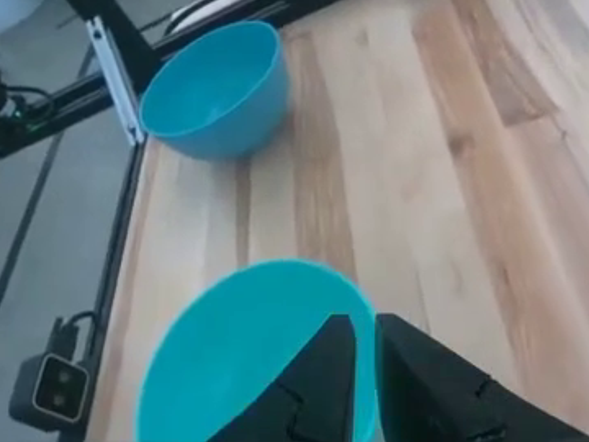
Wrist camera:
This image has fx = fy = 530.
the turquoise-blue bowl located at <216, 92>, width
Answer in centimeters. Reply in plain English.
The breadth of the turquoise-blue bowl located at <216, 92> is about 14.2 cm.
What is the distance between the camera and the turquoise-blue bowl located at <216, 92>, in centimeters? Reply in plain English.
Along the camera's viewing axis, the turquoise-blue bowl located at <216, 92> is 54.6 cm out.
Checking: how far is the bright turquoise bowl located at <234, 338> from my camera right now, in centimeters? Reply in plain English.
From where the picture was taken, the bright turquoise bowl located at <234, 338> is about 34.0 cm away.
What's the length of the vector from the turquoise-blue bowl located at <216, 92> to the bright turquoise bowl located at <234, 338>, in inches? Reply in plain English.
The vector from the turquoise-blue bowl located at <216, 92> to the bright turquoise bowl located at <234, 338> has a length of 11.8 in.
